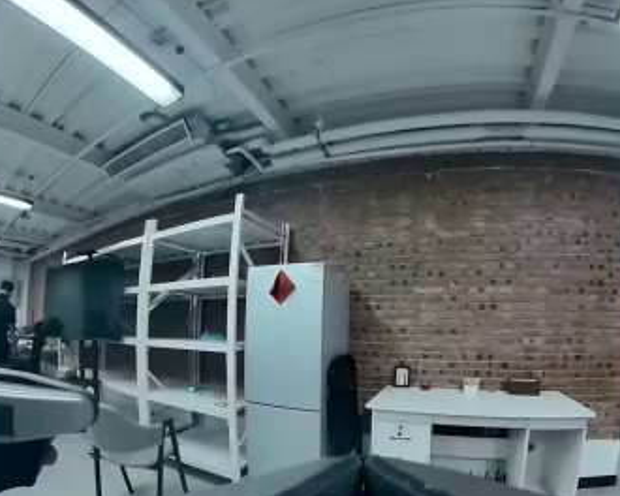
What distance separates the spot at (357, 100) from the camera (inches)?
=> 85.5 in.
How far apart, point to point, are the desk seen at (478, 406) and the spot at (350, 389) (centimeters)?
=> They're about 82.9 cm apart.
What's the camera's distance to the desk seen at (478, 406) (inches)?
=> Looks like 45.5 in.
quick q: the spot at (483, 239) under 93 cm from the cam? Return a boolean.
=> false
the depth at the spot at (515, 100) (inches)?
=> The depth is 70.5 in.
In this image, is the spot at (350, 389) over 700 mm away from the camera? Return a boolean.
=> true
